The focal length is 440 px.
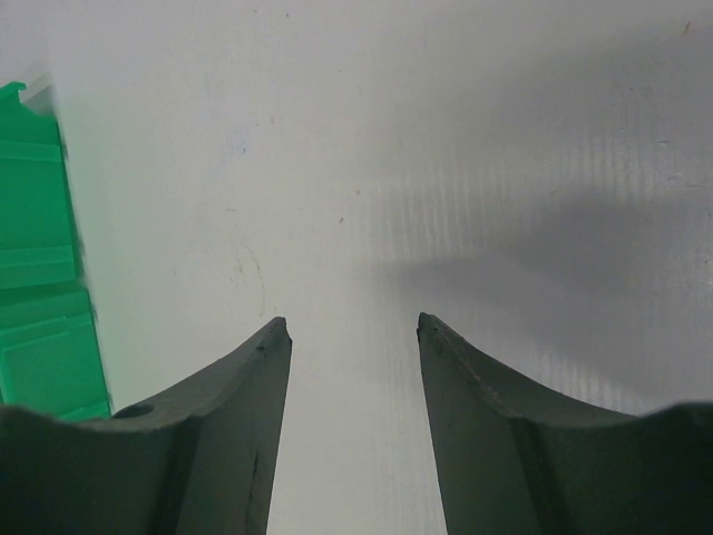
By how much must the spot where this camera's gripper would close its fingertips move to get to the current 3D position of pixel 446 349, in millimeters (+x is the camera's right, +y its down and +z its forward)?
(24, 2, -40)

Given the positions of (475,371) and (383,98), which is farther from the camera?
(383,98)

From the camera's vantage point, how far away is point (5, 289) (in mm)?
359

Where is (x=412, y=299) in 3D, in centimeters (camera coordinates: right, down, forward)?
(2.4, 1.1, 19.0)

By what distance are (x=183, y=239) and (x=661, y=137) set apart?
0.268m

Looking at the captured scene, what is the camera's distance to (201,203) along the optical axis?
274 millimetres

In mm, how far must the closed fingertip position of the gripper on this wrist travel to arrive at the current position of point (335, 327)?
73

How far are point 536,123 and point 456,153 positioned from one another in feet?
0.100

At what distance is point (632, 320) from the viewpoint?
14.0 cm

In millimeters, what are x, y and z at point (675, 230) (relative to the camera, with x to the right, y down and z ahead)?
(95, -13, 129)

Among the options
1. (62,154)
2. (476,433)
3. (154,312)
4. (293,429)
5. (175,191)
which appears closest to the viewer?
(476,433)

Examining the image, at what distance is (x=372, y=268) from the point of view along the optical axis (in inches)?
7.90

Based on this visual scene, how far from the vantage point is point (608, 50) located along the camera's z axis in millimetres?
132

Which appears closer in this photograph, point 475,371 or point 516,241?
point 475,371

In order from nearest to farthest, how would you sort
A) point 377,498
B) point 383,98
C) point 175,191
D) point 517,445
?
point 517,445, point 383,98, point 377,498, point 175,191

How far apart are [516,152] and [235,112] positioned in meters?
0.158

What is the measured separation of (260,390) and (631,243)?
121 mm

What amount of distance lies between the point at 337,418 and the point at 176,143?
19.9cm

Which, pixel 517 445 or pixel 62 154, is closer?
pixel 517 445

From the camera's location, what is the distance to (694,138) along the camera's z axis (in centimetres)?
12.3

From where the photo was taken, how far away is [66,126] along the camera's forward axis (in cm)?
37.9

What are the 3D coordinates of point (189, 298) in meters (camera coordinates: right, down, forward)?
(-0.117, 0.017, 0.303)

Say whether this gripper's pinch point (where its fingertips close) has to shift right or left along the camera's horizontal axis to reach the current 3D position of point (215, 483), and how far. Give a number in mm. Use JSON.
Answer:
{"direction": "left", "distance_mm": 22}

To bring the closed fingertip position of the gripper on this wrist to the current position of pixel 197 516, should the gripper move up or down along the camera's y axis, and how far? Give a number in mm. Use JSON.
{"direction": "down", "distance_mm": 21}

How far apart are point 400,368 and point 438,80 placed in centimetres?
12.3

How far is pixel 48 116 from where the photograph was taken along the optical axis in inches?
15.26

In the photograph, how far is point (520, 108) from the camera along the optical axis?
15.0 cm
